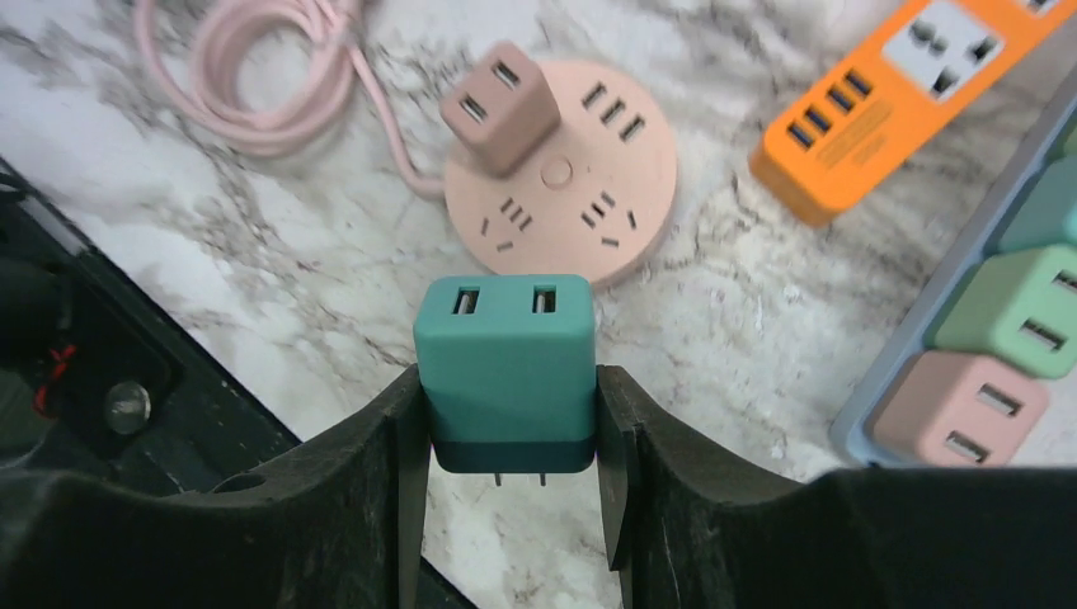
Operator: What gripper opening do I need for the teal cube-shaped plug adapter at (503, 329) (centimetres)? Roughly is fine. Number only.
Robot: 4
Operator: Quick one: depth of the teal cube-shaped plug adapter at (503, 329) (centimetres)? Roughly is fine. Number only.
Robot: 12
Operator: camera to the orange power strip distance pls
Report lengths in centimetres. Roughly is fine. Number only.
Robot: 22
